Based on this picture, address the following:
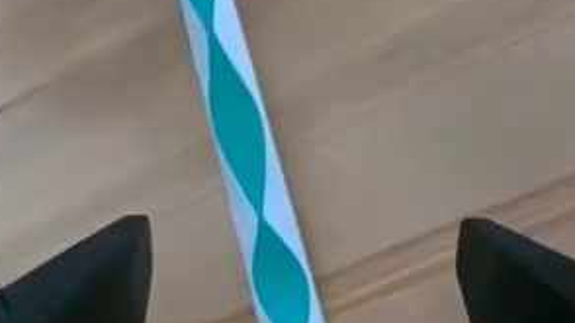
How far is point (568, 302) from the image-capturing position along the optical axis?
0.078 metres

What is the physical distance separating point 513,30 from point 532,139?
0.021 metres

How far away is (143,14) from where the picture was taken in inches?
3.99

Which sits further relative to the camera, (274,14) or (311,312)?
(311,312)

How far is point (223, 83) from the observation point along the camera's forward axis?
0.104 metres

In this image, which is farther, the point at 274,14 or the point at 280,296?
the point at 280,296

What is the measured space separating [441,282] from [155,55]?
0.071 metres

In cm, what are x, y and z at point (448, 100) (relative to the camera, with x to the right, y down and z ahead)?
(2.7, -1.0, 10.9)

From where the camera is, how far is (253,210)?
0.116 meters

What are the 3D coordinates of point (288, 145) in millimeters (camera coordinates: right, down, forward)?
(0, -3, 113)

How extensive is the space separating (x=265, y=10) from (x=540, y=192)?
0.061 m

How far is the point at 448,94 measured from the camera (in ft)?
0.356

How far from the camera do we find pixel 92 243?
91 millimetres

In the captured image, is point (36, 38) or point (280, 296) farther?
point (280, 296)

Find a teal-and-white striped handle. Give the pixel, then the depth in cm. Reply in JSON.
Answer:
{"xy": [229, 104], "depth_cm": 10.6}

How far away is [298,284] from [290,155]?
2.7 cm

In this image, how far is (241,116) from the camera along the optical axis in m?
0.107

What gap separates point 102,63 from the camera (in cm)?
10.5
